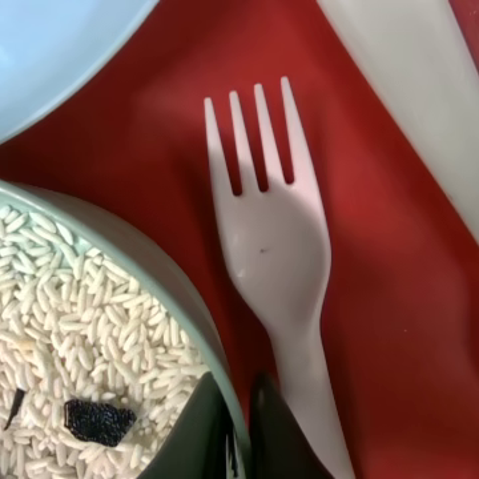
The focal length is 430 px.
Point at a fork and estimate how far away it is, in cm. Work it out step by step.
Location: (273, 228)
Endpoints: (241, 294), (327, 275)
Span in pixels = √((327 - 241)² + (294 - 275)²) = 88 px
Real span ≈ 2.1 cm
Depth = focal length · real span / span in pixels = 430 · 2.1 / 88 = 10.3 cm
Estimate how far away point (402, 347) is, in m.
0.12
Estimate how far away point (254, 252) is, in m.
0.10
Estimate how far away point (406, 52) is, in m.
0.09
